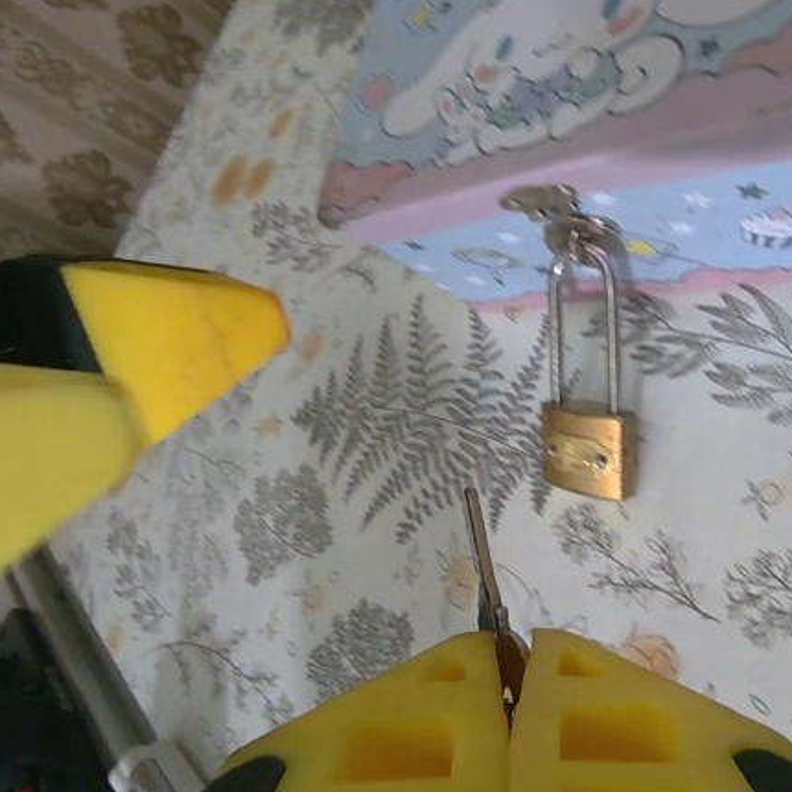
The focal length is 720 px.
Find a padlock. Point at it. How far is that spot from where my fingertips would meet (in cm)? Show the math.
Where the fingertips would meet: pixel (508, 673), depth ≈ 9.3 cm
Padlock: pixel (590, 437), depth ≈ 20.8 cm
Ahead = object depth - fingertip depth = 20.8 - 9.3 = 11.5 cm
Right of the fingertips ≈ 2.5 cm
Down from the fingertips ≈ -2.5 cm
Straight-line distance = √(ahead² + right² + down²) = √(11.5² + 2.5² + (-2.5)²) = 12.0 cm
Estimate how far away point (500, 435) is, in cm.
25.6
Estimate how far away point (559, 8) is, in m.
0.189
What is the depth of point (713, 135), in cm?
14.7
